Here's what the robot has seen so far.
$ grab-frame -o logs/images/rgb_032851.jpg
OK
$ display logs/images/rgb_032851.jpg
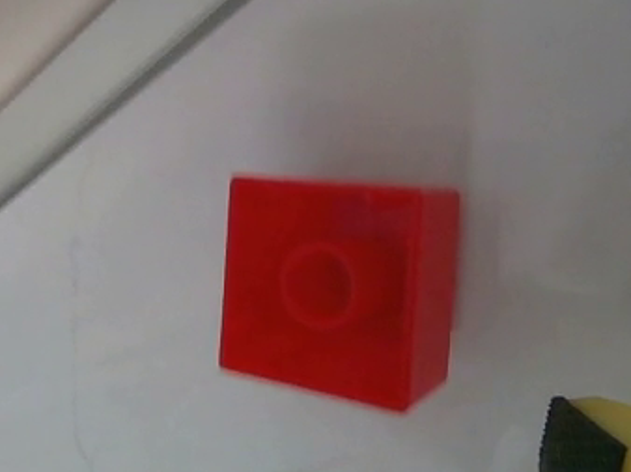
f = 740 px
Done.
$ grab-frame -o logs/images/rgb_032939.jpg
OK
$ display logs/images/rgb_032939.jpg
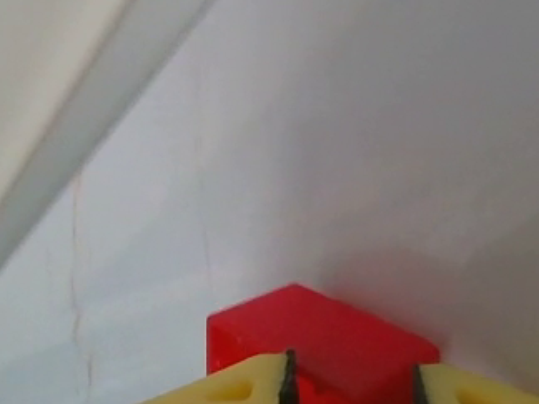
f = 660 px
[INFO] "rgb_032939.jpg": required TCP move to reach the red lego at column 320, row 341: Left: 6 mm; up: 0 mm; forward: 10 mm.
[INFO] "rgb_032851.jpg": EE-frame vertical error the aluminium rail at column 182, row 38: Up: 26 mm.
